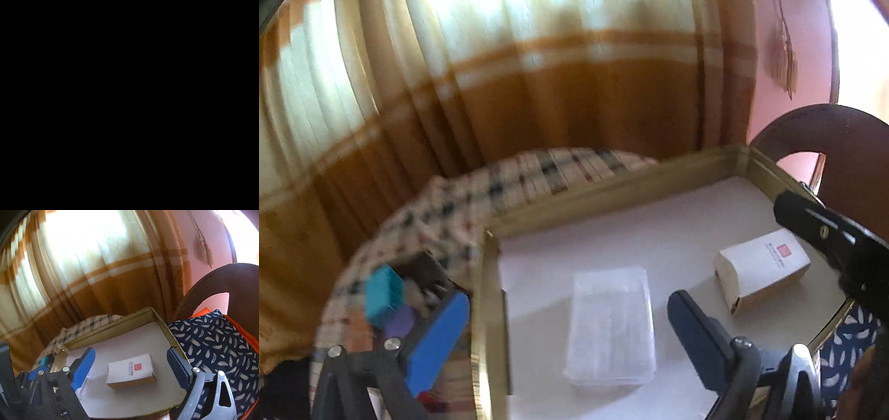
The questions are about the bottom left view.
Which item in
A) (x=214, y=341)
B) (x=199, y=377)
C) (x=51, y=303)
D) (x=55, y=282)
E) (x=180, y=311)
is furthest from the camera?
(x=51, y=303)

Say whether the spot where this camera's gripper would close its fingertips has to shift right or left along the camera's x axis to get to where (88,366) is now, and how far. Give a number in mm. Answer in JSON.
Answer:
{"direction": "left", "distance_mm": 46}

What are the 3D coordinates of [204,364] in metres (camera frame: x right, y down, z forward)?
(0.176, 0.103, 0.174)

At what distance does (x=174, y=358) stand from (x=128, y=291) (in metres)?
0.443

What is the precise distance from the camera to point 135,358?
150 millimetres

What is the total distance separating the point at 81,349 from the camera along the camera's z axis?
0.260m

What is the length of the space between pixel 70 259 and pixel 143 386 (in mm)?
667

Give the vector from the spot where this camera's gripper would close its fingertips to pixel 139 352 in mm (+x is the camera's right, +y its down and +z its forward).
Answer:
(16, 25, 59)

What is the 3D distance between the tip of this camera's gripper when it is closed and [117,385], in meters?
0.067

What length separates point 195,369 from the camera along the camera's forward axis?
0.218 ft

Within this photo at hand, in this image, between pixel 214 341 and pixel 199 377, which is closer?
pixel 199 377

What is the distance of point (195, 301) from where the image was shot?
1.098ft

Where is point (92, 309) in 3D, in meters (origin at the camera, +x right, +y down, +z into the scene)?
(-0.250, -0.079, 0.608)

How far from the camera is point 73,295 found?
1.738 ft

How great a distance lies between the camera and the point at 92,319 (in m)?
0.412

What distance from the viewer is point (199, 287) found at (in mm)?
313

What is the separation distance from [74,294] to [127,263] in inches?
14.35

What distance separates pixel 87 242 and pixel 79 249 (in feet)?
0.169

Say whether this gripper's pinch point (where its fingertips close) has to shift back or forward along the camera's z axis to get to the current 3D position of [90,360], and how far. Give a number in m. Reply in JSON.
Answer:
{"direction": "back", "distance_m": 0.031}

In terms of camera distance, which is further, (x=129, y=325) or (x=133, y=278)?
(x=133, y=278)

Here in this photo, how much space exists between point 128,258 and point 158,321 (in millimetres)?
390

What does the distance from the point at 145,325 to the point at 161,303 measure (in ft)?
0.886

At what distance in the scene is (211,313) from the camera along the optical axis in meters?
0.291

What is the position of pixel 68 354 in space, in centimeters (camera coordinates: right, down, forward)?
(-20.0, 10.5, 25.8)

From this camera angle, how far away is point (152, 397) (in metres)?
0.111

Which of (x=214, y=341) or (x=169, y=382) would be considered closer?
(x=169, y=382)

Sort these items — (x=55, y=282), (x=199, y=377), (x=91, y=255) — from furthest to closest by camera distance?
(x=55, y=282)
(x=91, y=255)
(x=199, y=377)
